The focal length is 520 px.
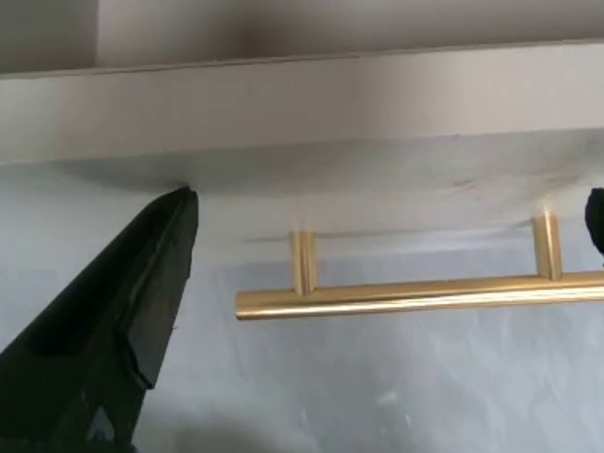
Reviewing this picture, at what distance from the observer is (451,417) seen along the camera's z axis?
27.4 centimetres

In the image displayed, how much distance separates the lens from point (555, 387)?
271 mm

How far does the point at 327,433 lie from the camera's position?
28.4cm

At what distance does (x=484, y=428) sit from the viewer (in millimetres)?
271

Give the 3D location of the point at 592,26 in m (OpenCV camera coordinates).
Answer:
(0.154, -0.107, 0.257)

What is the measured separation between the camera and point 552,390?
10.65 inches

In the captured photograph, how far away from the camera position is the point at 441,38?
0.874ft

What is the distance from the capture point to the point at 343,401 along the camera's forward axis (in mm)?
286

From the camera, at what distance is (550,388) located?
0.888 ft

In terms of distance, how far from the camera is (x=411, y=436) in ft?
0.908

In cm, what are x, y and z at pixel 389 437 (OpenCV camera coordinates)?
(4.8, 11.4, 27.8)

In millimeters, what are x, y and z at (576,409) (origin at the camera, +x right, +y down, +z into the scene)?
(150, 101, 271)
